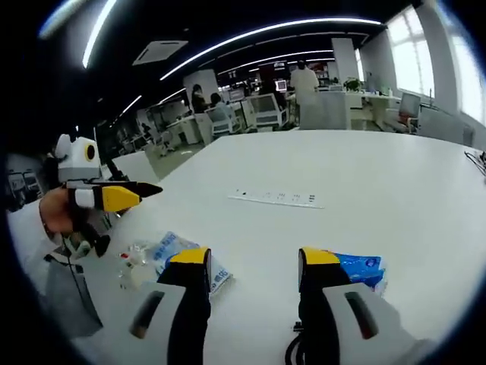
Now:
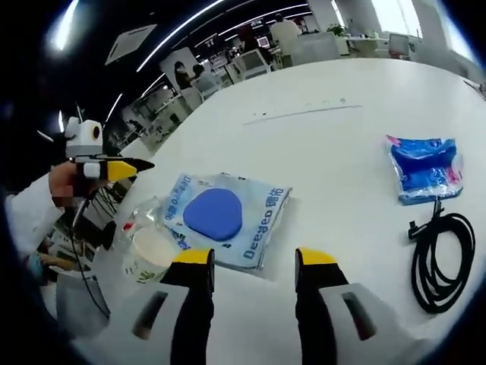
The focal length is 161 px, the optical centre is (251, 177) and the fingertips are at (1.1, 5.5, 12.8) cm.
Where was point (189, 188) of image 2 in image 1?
[173, 244]
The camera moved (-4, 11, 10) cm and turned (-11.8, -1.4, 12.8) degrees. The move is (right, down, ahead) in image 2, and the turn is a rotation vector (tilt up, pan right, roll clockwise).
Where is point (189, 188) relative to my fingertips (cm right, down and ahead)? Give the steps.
In image 1: (173, 244)
Lens distortion: too large to triangulate
Depth ≈ 27.3 cm
Right of the camera ≈ -11.1 cm
Down from the camera ≈ 2.0 cm
From the fingertips = (right, down, depth) - fingertips = (-11.1, 2.0, 27.3) - (1.1, 5.5, 12.8) = (-12.2, -3.5, 14.5) cm
Between the fingers? no
